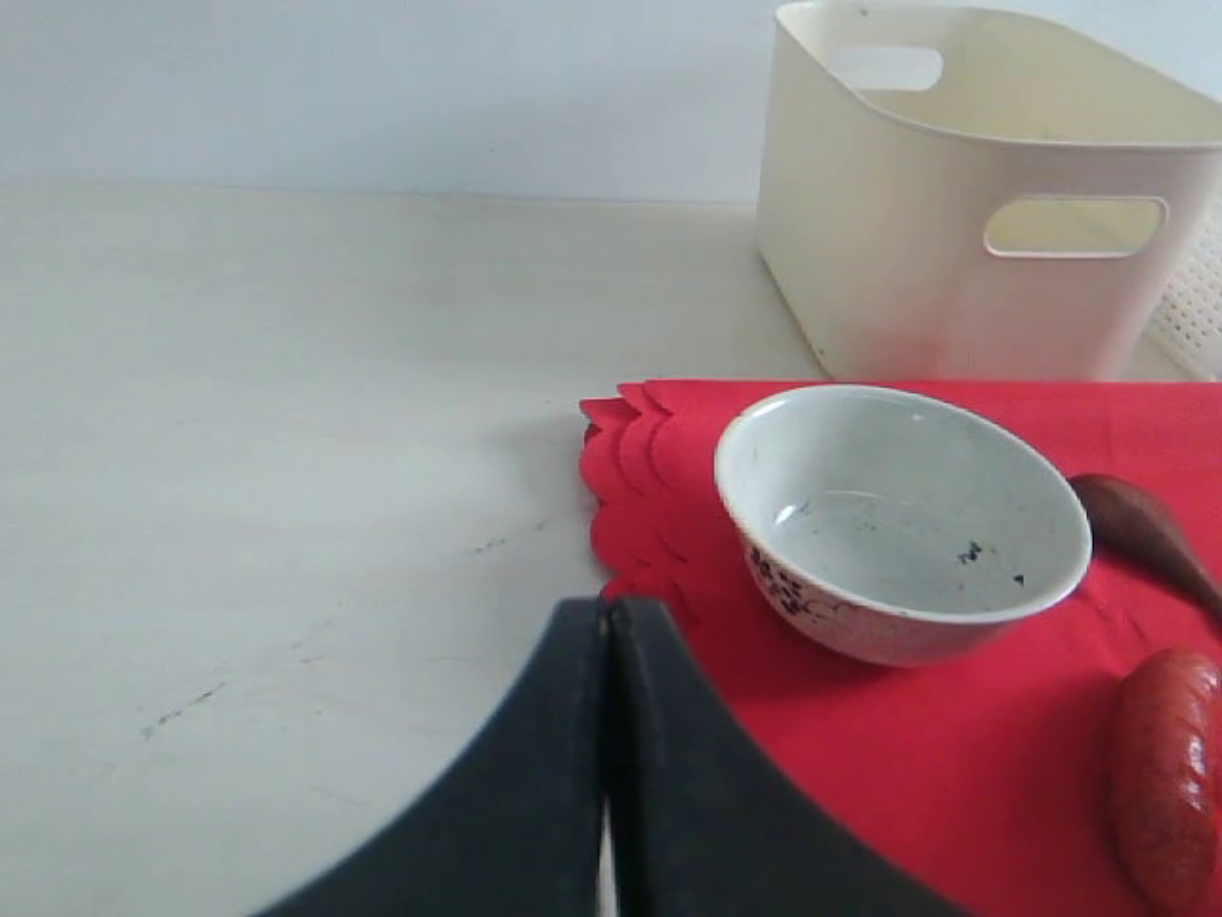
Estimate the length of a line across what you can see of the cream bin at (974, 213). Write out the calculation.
Actual size ~ 22.5 cm
Opposite edges: (760, 185), (1203, 208)
Size in the image = sqrt((1203 - 760)**2 + (208 - 185)**2) = 444 px
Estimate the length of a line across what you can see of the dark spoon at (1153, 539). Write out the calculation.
Actual size ~ 2.9 cm
Opposite edges: (1134, 573), (1169, 512)
Size in the image = sqrt((1169 - 1134)**2 + (573 - 512)**2) = 70 px
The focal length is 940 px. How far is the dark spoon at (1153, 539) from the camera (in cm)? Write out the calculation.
Depth = focal length * actual size / size in the image = 940 * 2.9 / 70 = 38.9 cm
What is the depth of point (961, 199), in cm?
38.6
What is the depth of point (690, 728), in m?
0.085
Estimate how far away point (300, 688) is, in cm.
32.0
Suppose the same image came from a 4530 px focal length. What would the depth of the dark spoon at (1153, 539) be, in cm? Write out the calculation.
Depth = focal length * actual size / size in the image = 4530 * 2.9 / 70 = 187.7 cm
